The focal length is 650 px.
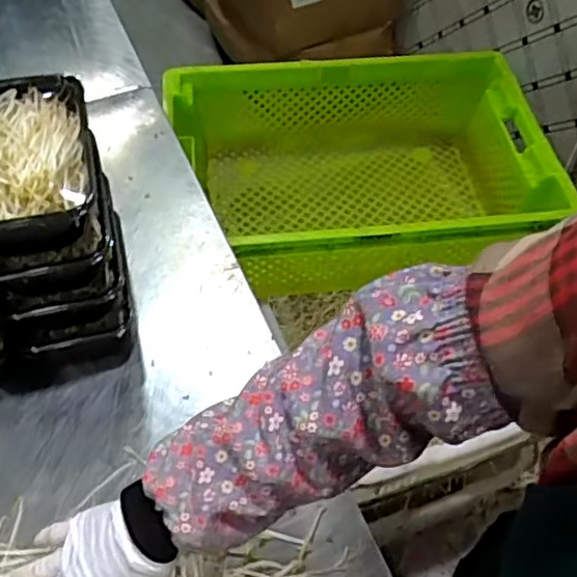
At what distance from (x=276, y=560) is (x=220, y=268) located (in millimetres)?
348

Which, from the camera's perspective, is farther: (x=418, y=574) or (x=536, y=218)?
(x=418, y=574)

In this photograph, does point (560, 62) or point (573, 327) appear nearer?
point (573, 327)

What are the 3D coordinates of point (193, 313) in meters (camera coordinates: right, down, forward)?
(-0.112, 0.030, 0.762)

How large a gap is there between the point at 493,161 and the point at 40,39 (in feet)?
2.64

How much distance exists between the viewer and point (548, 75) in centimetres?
163.9

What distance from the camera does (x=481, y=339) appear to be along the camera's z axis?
1.092 feet

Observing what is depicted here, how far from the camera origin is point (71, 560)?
0.50m

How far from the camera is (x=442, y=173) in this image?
49.02 inches

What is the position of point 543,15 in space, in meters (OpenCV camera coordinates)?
(0.621, -0.667, 1.563)

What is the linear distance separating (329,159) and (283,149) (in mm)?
93

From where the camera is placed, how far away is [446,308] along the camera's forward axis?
0.36 metres

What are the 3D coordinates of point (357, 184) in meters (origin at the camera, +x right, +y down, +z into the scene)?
(0.131, -0.198, 1.219)

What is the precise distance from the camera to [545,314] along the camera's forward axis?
30.8 centimetres

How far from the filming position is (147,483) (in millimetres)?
458

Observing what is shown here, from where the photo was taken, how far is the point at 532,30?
1.61 meters

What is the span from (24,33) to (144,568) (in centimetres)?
92.0

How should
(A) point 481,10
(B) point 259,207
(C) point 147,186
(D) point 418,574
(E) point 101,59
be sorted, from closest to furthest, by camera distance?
(C) point 147,186, (E) point 101,59, (B) point 259,207, (D) point 418,574, (A) point 481,10

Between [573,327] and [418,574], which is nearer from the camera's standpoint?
[573,327]

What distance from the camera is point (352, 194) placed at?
1.21m

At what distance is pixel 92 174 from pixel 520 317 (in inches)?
16.06

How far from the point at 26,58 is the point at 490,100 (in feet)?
2.59

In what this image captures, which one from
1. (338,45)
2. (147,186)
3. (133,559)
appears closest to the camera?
(133,559)
